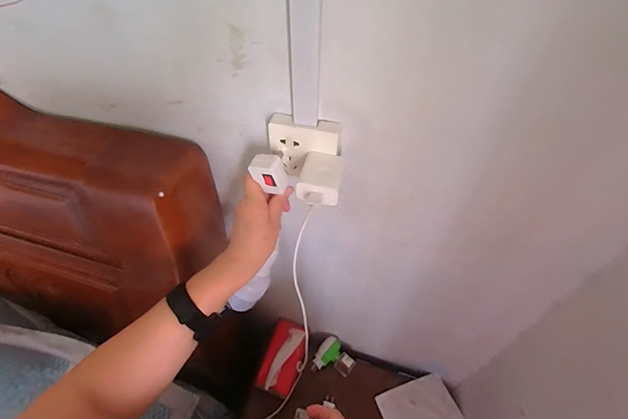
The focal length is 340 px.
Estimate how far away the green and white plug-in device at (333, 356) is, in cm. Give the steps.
Endpoints: (318, 348), (351, 371)
Actual size ≈ 9.5 cm
Size in pixels = √((351 - 318)² + (371 - 348)²) = 40 px
Distance from the camera = focal length · actual size / size in pixels = 340 · 9.5 / 40 = 80.8 cm
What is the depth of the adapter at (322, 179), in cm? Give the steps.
Endpoints: (322, 152), (314, 203)
Actual size ≈ 6.0 cm
Size in pixels = √((322 - 314)² + (203 - 152)²) = 52 px
Distance from the camera = focal length · actual size / size in pixels = 340 · 6.0 / 52 = 39.2 cm
